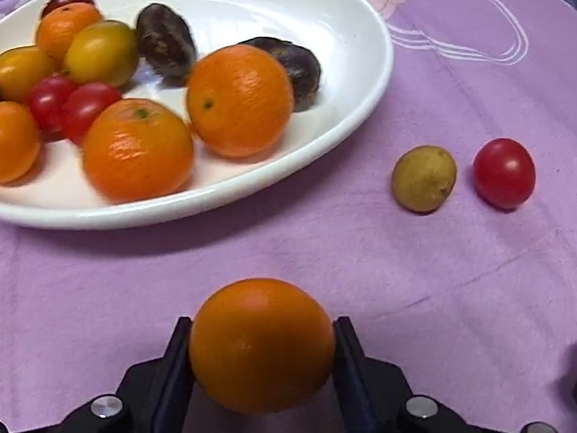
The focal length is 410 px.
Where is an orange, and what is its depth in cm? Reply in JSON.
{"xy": [262, 342], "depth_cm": 9.4}
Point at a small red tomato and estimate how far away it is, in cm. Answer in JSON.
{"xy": [88, 100], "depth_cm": 16.1}
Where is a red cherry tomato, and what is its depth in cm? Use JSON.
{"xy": [504, 172], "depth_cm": 15.4}
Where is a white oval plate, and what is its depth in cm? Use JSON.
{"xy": [233, 0], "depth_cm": 25.6}
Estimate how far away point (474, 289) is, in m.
0.145
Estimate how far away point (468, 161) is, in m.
0.183
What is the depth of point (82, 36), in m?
0.178
